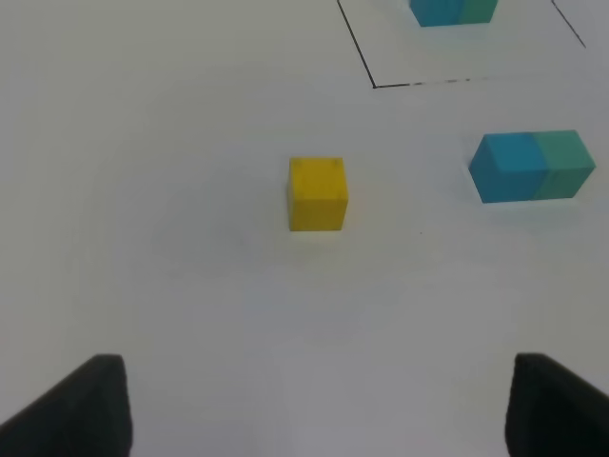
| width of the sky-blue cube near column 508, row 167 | 6 cm. |
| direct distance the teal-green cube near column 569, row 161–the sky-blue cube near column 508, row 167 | 5 cm. |
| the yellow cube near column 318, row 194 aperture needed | 4 cm. |
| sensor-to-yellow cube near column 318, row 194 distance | 41 cm. |
